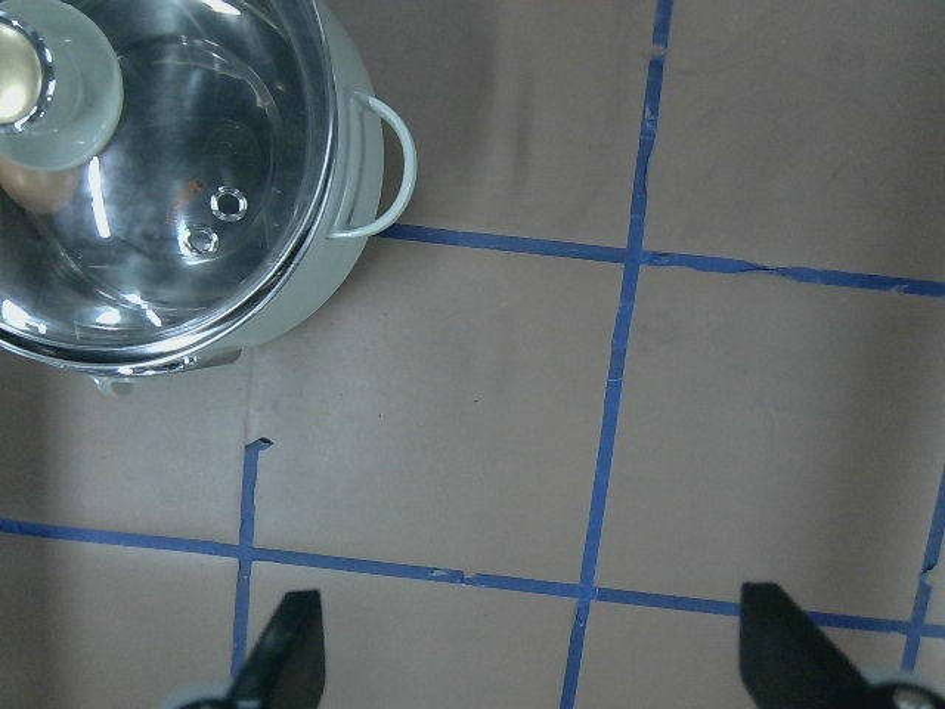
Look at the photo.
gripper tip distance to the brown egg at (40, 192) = 383mm
